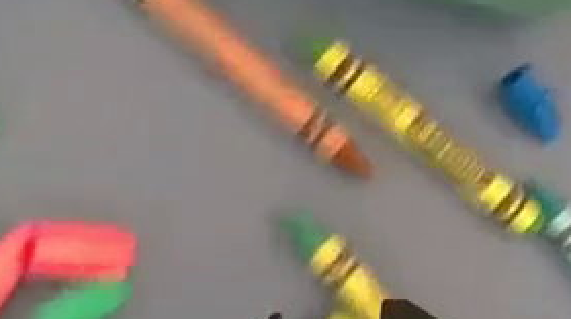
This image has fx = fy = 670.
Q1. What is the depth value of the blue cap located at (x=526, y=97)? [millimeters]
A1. approx. 193 millimeters

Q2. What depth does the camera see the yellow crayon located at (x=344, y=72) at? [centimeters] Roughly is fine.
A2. approx. 19 centimeters

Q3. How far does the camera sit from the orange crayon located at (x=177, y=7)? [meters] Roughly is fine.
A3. approx. 0.18 meters

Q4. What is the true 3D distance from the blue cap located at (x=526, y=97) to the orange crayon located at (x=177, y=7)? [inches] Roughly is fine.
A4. approx. 4 inches

